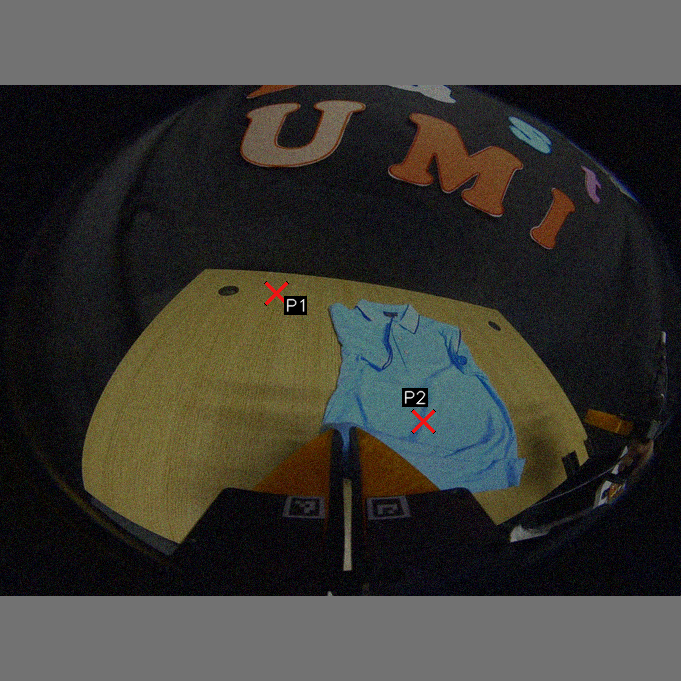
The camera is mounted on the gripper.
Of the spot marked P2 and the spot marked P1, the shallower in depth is the spot marked P2.
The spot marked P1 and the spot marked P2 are 497 millimetres apart.
